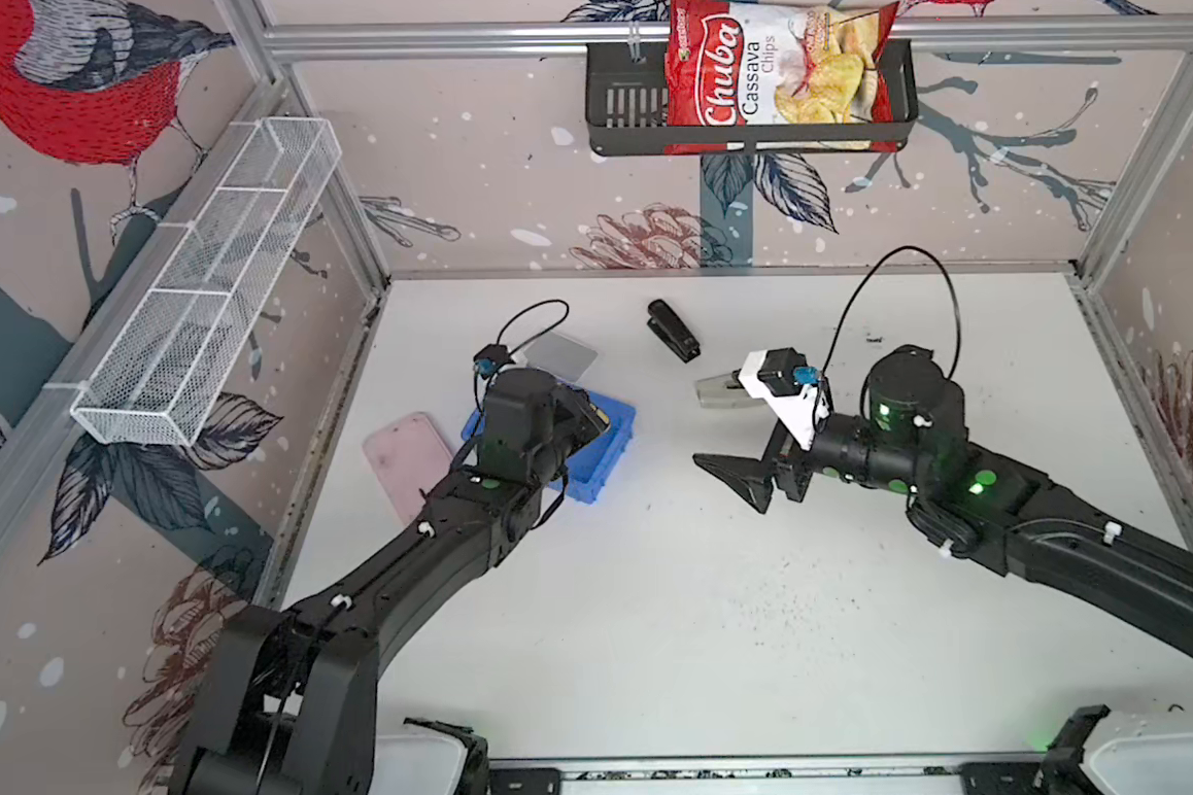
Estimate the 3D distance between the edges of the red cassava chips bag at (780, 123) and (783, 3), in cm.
13.4
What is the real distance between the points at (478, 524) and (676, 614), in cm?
37.6
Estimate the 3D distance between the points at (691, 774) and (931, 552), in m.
0.378
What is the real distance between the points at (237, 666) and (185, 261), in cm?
50.5
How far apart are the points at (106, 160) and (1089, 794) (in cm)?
107.4
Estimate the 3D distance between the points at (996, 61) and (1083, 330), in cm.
44.3
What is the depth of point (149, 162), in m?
0.783
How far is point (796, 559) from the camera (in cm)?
91.5
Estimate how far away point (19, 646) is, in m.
0.625
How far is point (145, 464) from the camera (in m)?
0.772
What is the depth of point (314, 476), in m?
1.057
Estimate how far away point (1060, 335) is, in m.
1.169
